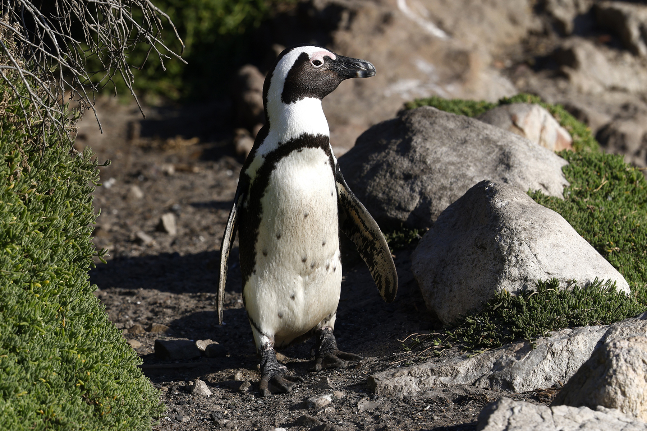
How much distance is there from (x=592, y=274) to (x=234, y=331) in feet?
11.6

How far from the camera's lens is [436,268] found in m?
8.28

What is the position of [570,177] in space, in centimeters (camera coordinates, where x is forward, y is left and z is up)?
(1044, -220, 34)

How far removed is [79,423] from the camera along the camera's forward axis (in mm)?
5262

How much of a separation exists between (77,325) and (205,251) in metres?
7.86

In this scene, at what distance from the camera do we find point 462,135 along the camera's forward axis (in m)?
11.0

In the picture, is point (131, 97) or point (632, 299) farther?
point (131, 97)

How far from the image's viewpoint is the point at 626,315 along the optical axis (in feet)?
23.2

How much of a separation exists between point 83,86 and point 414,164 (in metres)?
4.99

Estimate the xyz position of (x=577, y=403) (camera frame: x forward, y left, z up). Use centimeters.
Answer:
(524, -114, -84)

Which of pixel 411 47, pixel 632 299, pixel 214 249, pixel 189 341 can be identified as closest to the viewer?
pixel 632 299

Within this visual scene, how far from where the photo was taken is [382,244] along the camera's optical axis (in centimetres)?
841

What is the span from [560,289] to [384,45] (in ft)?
40.6

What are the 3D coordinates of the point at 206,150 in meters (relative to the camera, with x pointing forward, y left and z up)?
(19.75, 1.98, 1.10)

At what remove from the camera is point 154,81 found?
938 inches

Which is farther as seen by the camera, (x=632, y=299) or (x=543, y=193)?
(x=543, y=193)

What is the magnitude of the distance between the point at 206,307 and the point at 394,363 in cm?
380

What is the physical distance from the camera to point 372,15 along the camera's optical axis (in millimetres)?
19891

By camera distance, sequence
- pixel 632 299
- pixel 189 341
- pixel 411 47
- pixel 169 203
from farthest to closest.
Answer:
pixel 411 47 > pixel 169 203 > pixel 189 341 > pixel 632 299

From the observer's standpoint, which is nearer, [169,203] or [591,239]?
[591,239]

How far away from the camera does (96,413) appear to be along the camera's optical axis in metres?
5.52

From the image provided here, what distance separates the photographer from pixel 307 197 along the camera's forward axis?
735cm

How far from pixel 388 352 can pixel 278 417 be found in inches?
63.0
